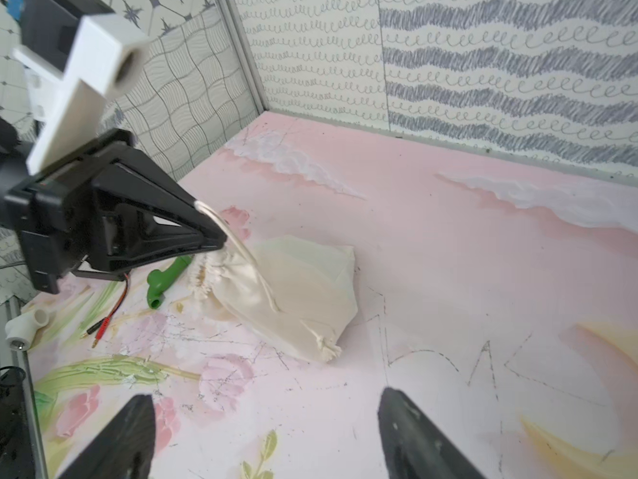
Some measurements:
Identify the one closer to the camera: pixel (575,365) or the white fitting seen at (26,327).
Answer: pixel (575,365)
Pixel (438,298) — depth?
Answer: 41.1 centimetres
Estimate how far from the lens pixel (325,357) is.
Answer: 35.0 centimetres
